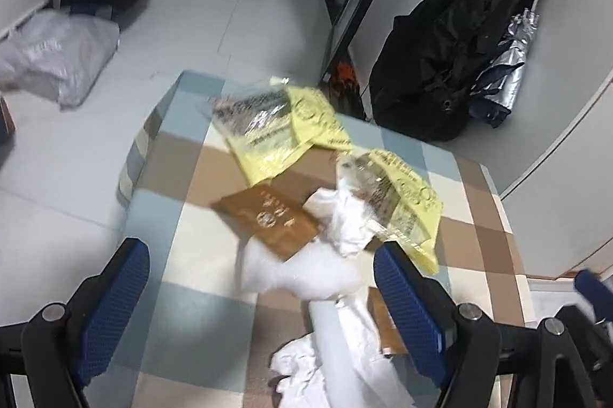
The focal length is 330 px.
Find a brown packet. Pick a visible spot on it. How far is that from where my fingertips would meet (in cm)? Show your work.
Where the fingertips would meet: at (257, 245), depth ≈ 13.1 cm
Brown packet: at (279, 221), depth ≈ 22.6 cm
Ahead = object depth - fingertip depth = 22.6 - 13.1 = 9.5 cm
Right of the fingertips ≈ 1.5 cm
Down from the fingertips ≈ 0.8 cm
Straight-line distance = √(ahead² + right² + down²) = √(9.5² + 1.5² + 0.8²) = 9.7 cm
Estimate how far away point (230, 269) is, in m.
0.213
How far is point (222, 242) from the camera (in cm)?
22.4
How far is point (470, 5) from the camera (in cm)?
40.9
